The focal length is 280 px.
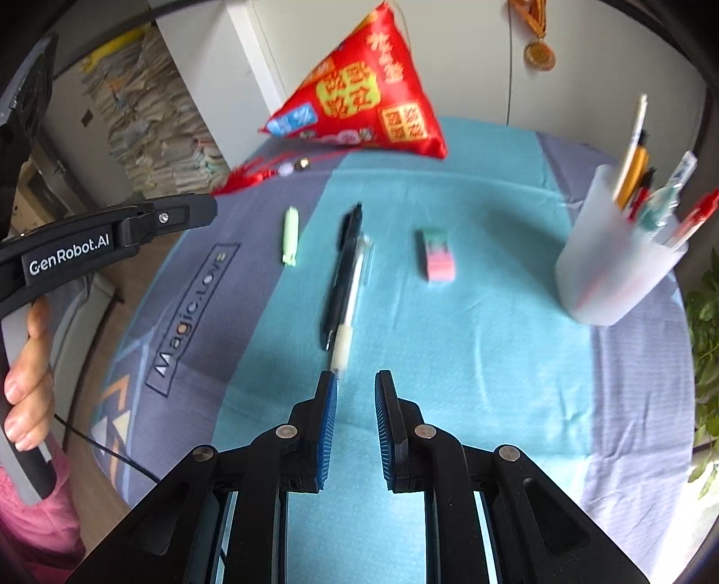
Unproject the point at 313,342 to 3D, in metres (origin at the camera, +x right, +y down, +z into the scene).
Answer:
(-0.030, 0.025, 0.189)

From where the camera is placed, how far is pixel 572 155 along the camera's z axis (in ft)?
0.81

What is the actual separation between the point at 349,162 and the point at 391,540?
0.35 meters

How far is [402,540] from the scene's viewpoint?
0.372ft

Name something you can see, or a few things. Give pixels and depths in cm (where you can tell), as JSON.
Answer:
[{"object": "tabletop", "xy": [494, 359], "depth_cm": 15.8}, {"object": "eraser", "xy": [436, 256], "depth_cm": 19.3}, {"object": "clear pen", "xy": [353, 295]}, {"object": "black pen", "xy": [344, 273], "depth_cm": 20.7}, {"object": "red pillow", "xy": [359, 99], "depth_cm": 22.4}]

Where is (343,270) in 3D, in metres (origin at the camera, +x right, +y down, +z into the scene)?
(-0.010, -0.028, 0.209)

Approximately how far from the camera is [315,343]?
0.617 feet

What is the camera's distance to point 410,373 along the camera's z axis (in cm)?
16.5

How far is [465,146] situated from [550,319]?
233 mm

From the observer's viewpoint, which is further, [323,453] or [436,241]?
[436,241]

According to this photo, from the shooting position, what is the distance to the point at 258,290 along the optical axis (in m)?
0.22

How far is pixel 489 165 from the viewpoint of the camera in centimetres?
25.2

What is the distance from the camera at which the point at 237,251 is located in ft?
0.83

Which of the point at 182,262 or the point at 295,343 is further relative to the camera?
the point at 182,262

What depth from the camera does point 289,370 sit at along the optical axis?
0.593ft

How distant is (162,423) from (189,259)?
0.577ft

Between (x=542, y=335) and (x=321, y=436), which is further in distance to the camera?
(x=542, y=335)

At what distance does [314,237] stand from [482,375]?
177 mm
